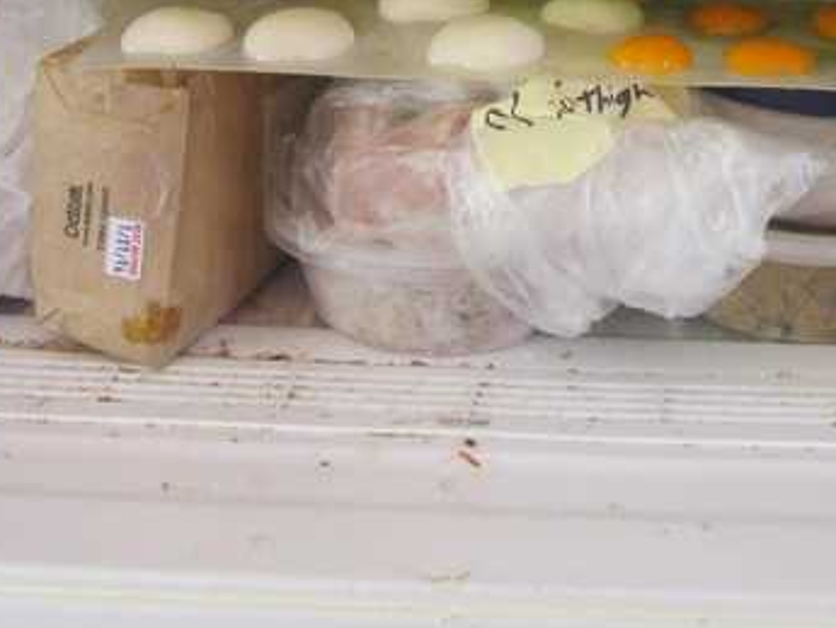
Operator: Tell me if the brown paper bag @ (151, 200) is wider than 20 centimeters.
(A) No
(B) Yes
Robot: (A) No
Operator: What depth would a depth sensor at the camera report for the brown paper bag @ (151, 200)?
(A) 15.2 centimeters
(B) 68.1 centimeters
(C) 7.2 centimeters
(D) 32.2 centimeters
Robot: (B) 68.1 centimeters
